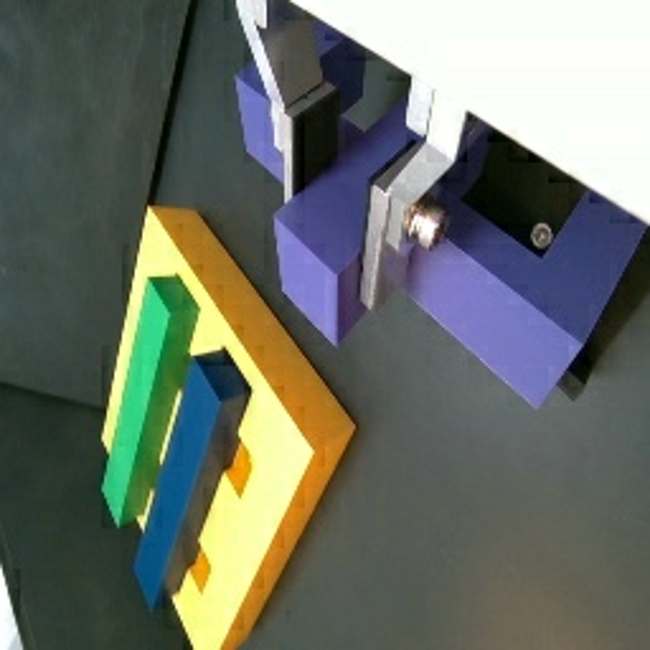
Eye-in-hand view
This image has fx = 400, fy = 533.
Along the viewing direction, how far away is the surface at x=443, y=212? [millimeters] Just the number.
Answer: 119
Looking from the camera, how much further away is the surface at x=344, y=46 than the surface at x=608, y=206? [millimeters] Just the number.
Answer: 31
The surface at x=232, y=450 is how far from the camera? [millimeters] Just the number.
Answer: 312
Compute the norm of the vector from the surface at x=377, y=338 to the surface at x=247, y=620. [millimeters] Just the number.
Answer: 239
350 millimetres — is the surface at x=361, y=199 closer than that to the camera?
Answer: Yes.
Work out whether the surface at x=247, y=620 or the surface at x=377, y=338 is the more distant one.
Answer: surface at x=247, y=620
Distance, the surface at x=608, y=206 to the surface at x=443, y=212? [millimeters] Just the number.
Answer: 78
